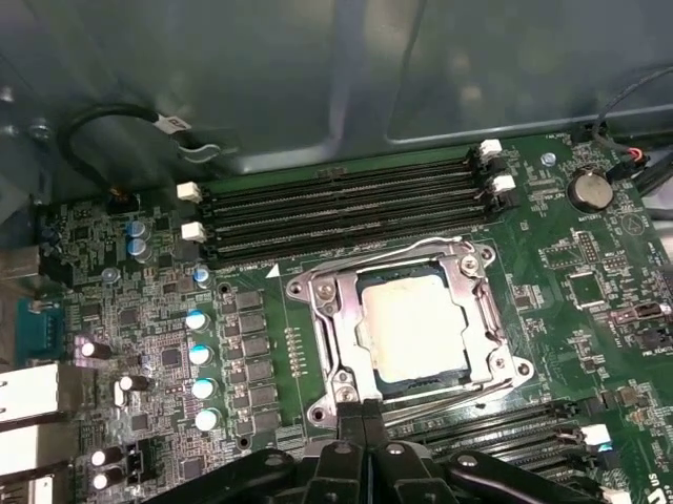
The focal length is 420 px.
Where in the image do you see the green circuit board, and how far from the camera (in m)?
(589, 242), 0.211 m

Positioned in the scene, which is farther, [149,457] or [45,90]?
[149,457]

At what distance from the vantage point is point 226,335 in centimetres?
18.3

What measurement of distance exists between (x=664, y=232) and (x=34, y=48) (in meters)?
0.30

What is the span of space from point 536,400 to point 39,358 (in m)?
0.21

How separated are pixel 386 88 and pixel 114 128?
110mm

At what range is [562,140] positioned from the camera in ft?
0.76

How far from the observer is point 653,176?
0.774ft

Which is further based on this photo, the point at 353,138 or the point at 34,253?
the point at 353,138

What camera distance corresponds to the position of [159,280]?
0.622 feet

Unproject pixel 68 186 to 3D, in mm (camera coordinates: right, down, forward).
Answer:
(-120, -32, 187)

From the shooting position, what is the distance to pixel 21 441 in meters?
0.14

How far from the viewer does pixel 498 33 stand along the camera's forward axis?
0.15 metres

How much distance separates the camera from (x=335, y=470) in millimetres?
97

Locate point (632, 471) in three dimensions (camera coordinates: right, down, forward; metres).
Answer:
(0.128, 0.093, 0.177)

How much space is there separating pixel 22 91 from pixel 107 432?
130mm

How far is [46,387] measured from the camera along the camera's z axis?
0.14m

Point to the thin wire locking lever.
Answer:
(446, 391)

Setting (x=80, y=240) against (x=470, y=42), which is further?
(x=80, y=240)
